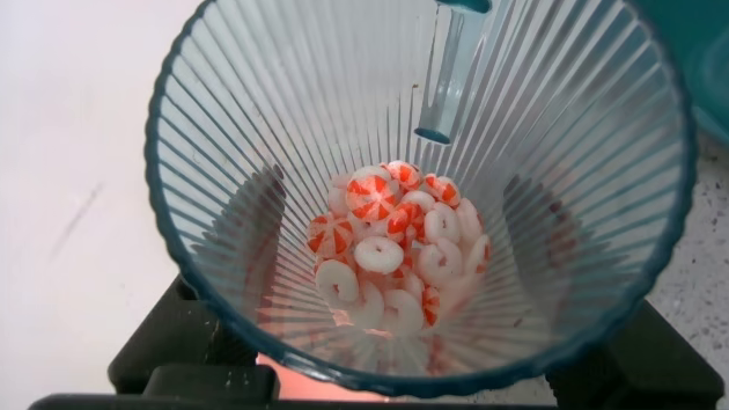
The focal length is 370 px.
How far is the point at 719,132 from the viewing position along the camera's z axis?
0.215 metres

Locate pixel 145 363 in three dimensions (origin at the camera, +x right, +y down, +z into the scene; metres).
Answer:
(-0.040, 0.029, 0.067)

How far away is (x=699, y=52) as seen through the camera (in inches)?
8.86

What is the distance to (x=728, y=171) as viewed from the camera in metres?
0.217

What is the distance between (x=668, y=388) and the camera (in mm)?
65

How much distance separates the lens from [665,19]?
218mm

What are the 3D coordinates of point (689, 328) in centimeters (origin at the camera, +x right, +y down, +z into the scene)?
(18.1, 6.9, 21.0)

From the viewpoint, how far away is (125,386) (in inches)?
2.54

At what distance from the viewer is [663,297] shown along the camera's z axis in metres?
0.220

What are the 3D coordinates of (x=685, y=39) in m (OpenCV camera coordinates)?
(0.191, -0.098, 0.222)

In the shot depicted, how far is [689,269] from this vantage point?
216 millimetres

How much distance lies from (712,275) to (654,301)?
31 mm

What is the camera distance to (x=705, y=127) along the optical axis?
0.224m
